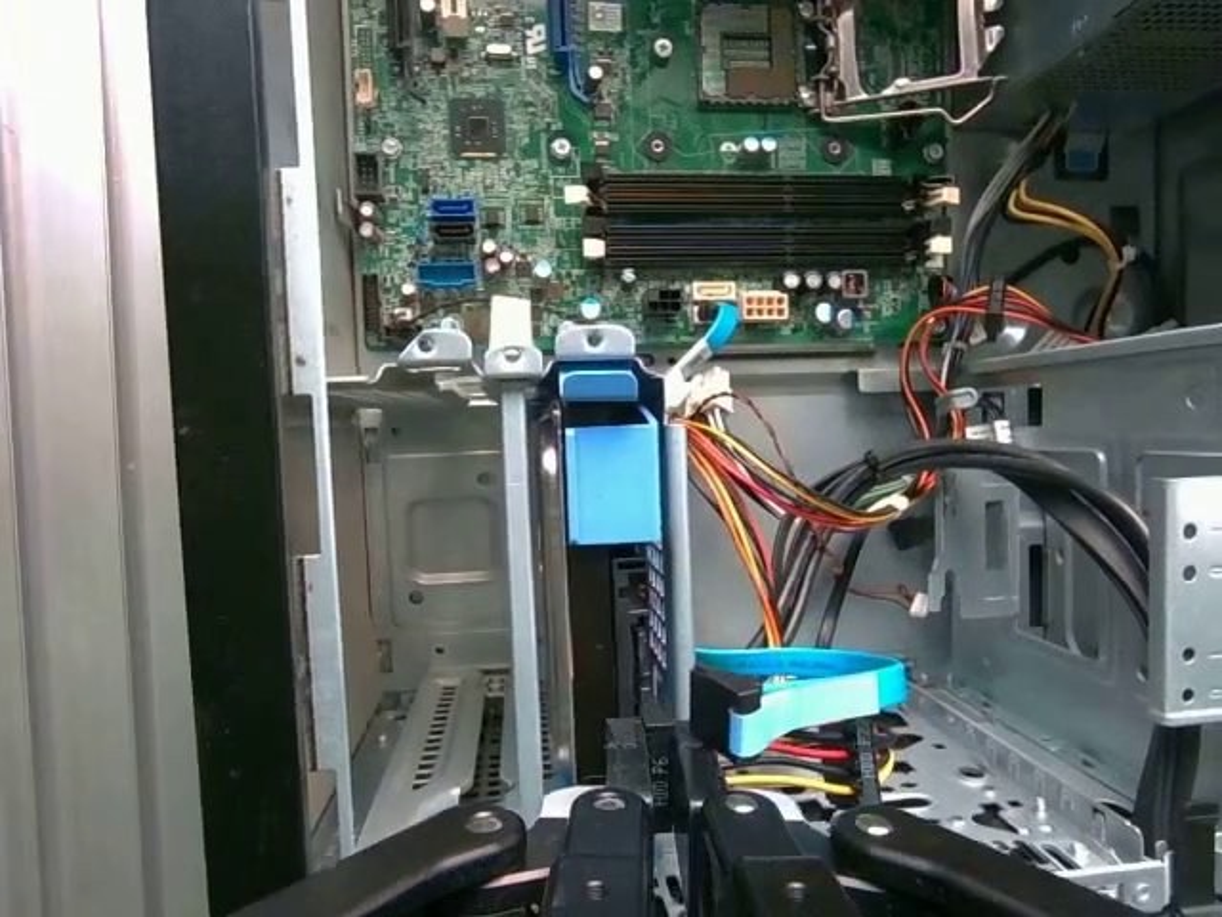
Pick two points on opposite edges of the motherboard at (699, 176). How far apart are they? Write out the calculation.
True size ~ 24.4 cm
Edges: (354, 176), (940, 176)
Size in pixels = 940 - 354 = 586 px
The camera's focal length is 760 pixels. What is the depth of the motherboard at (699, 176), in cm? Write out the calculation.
Depth = focal length * true size / size in pixels = 760 * 24.4 / 586 = 31.6 cm
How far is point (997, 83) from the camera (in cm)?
30.0
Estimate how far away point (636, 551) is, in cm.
17.5
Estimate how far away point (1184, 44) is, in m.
0.265
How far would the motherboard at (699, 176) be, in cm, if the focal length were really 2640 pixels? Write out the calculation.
Depth = focal length * true size / size in pixels = 2640 * 24.4 / 586 = 109.9 cm
